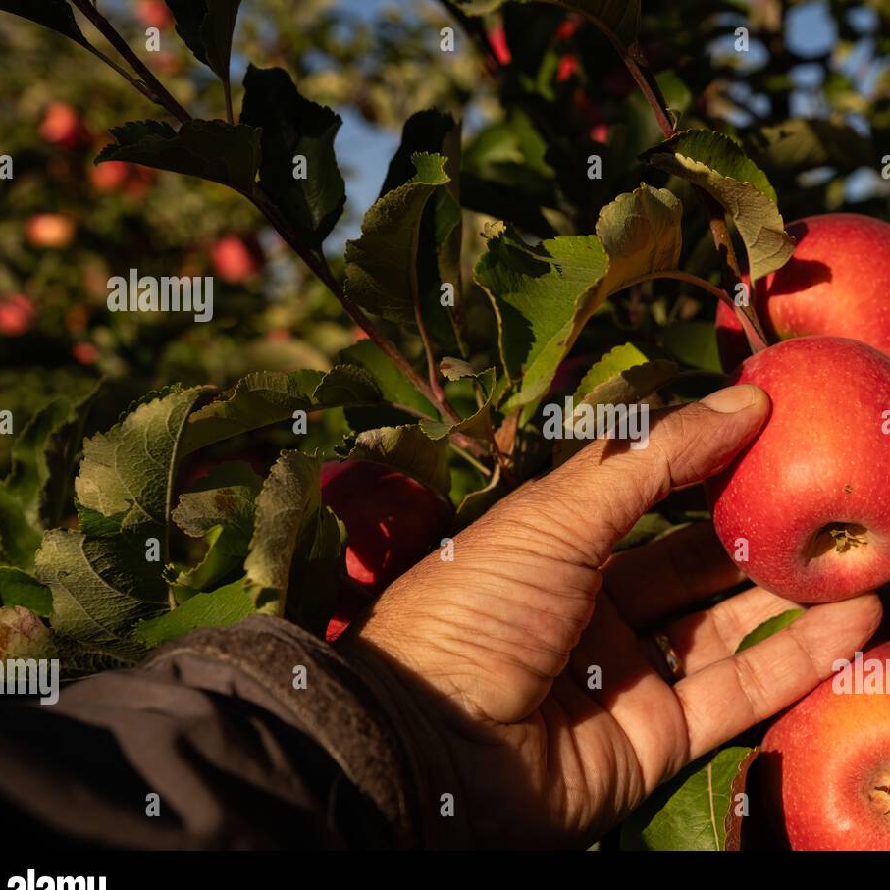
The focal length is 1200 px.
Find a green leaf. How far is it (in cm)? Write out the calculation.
Position in the image: (118, 529)
Opposite edges: (84, 646), (158, 391)
Size in pixels = sqrt((158 - 84)^2 + (646 - 391)^2) = 266 px
Actual size: about 7.7 cm
Distance = focal length * actual size / size in pixels = 1200 * 7.7 / 266 = 34.7 cm
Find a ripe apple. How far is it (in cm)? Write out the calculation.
Position in the image: (834, 471)
Opposite edges: (807, 602), (863, 346)
Size in pixels = sqrt((863 - 807)^2 + (602 - 346)^2) = 262 px
Actual size: about 7.3 cm
Distance = focal length * actual size / size in pixels = 1200 * 7.3 / 262 = 33.4 cm
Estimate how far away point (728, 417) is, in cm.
33.5
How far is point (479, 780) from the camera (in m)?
0.336
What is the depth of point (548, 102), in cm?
47.0
